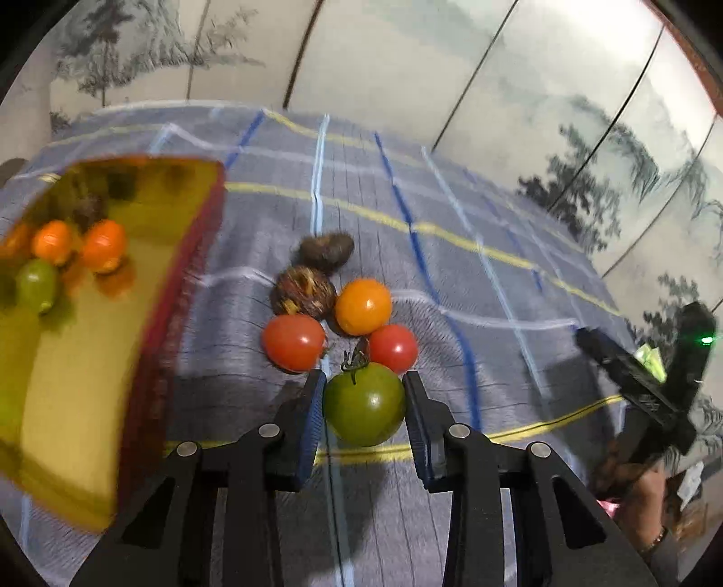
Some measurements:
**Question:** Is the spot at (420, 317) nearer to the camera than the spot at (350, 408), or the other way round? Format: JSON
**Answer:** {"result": "spot at (350, 408)"}

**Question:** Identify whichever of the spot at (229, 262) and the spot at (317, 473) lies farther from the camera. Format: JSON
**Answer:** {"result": "spot at (229, 262)"}

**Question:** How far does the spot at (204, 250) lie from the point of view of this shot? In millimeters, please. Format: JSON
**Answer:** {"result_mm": 158}

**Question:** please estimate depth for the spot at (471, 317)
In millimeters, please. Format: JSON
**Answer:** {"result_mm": 231}

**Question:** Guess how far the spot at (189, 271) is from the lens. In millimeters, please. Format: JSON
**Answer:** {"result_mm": 133}

